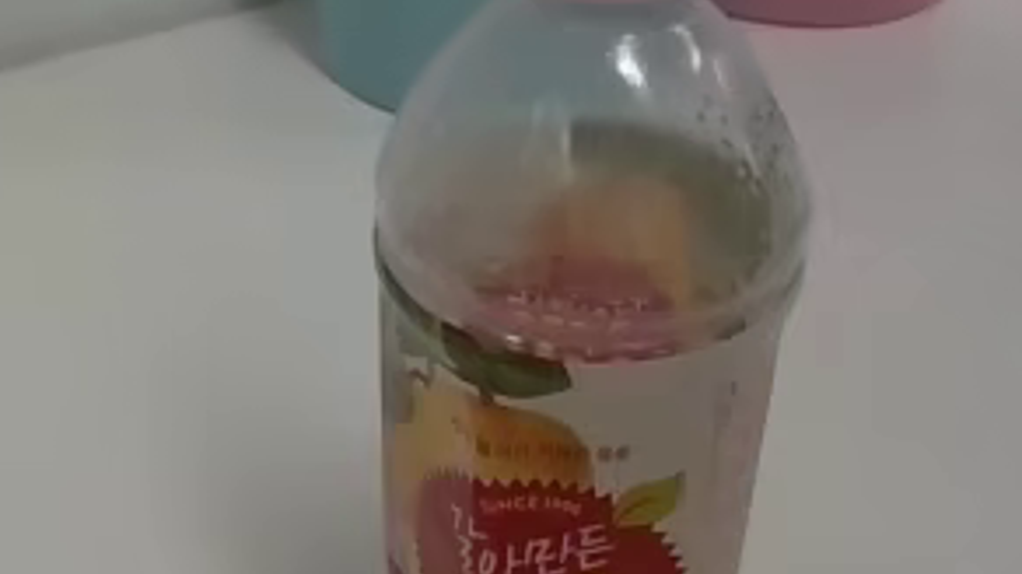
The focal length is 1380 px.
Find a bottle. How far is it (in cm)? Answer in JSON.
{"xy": [589, 330], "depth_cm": 19.3}
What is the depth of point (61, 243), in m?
0.466
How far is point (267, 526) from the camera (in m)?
0.359
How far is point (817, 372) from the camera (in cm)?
40.5
